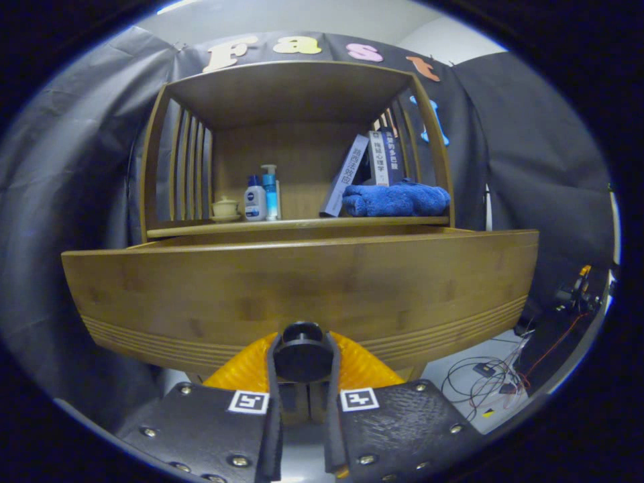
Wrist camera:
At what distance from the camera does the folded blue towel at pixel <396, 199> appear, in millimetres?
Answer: Estimated at 323 mm.
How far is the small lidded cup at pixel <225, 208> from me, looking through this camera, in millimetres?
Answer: Roughly 540 mm.
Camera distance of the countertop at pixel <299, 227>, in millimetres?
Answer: The countertop at pixel <299, 227> sits about 315 mm away.
